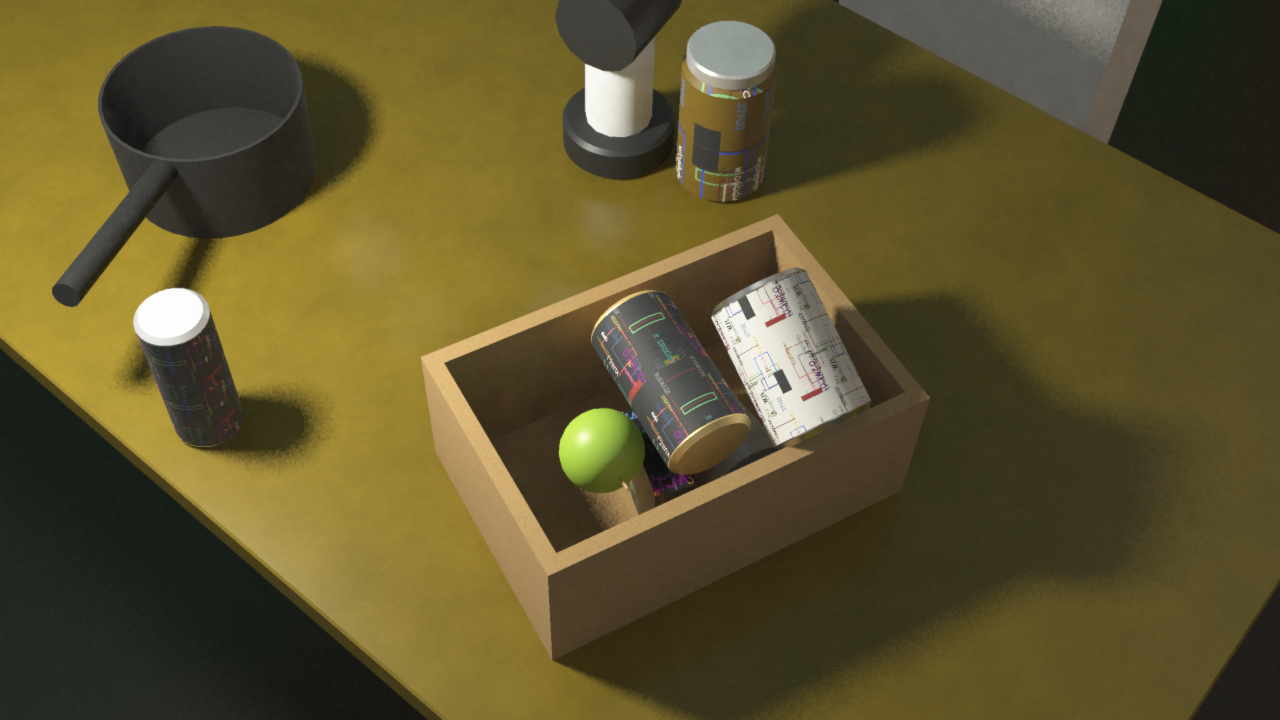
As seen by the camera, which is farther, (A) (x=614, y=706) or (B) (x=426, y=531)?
(B) (x=426, y=531)

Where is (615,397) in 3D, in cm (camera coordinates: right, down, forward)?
(-2.0, 3.0, 115.5)

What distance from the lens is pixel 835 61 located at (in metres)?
1.42

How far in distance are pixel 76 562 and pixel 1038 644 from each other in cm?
155.0

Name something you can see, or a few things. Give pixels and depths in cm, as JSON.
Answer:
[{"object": "can", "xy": [670, 382], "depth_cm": 99.0}]

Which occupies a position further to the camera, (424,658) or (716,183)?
(716,183)

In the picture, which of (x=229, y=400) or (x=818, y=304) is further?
(x=229, y=400)

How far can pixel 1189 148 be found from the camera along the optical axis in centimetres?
270.5

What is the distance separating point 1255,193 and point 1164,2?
54.5cm

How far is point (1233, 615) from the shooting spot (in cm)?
105.2

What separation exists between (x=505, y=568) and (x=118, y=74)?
569mm

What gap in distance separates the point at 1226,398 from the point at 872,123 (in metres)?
0.41

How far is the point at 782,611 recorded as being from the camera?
3.430 feet

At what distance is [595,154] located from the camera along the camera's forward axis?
1286mm

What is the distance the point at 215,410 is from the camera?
3.569 feet

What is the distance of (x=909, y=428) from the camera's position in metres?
1.04

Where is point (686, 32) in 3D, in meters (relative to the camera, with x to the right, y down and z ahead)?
(0.046, -0.325, 1.436)

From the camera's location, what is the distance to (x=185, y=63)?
1299mm
